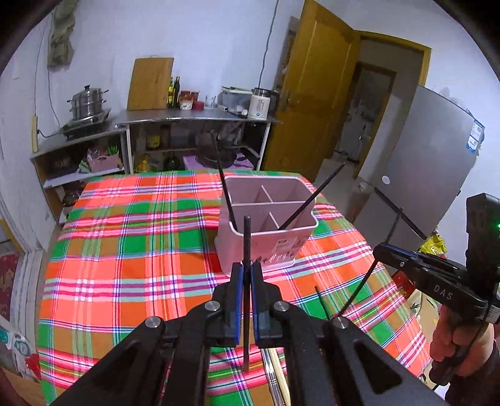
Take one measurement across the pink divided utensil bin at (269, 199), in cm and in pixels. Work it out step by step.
True size ≈ 16.8 cm
Edges: (266, 176), (266, 270)
Apparent size = 270 − 176 = 94 px
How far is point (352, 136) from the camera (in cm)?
326.5
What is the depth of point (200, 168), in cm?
137.1
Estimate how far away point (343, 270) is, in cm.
37.1
